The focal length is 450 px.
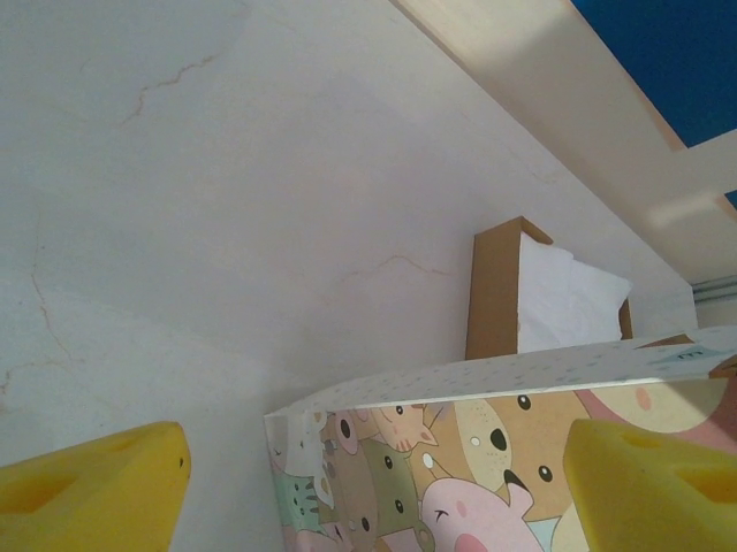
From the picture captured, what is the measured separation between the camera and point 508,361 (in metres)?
0.19

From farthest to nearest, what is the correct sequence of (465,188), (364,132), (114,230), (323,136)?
(465,188)
(364,132)
(323,136)
(114,230)

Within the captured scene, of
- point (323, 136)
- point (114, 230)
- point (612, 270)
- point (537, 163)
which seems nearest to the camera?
point (114, 230)

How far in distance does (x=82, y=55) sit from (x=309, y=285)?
203 mm

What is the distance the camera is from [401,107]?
45.4cm

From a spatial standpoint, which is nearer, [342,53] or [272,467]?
[272,467]

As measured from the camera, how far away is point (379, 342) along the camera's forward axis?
358 mm

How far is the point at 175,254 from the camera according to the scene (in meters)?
0.28

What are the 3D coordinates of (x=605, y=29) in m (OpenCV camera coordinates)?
(0.259, -0.271, 0.493)

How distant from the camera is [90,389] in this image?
233 millimetres

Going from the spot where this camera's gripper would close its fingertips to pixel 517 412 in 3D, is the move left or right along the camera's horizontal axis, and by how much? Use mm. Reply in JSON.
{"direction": "right", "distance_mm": 45}

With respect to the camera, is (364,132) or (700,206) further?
(700,206)

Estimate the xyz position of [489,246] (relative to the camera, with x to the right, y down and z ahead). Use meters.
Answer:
(0.119, -0.028, 0.445)

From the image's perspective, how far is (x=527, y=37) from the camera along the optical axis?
1.692 ft

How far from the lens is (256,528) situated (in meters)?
0.27

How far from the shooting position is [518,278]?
39.8cm

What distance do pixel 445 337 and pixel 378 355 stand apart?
79 mm

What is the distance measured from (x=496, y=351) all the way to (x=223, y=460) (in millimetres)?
233

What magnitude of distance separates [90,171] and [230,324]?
0.12m

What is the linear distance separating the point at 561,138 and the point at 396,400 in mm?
569

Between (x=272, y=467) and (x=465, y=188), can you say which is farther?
(x=465, y=188)

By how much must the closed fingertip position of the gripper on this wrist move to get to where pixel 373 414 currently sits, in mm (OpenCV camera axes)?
(0, 26, 106)

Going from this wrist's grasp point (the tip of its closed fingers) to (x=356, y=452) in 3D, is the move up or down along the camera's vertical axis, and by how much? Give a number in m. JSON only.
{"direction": "down", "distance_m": 0.048}

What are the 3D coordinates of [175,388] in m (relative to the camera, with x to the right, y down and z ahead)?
(-0.111, 0.065, 0.258)

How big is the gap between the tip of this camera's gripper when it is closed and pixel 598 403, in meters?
0.07

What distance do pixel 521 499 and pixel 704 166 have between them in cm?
68.7

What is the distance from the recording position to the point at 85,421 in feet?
0.75
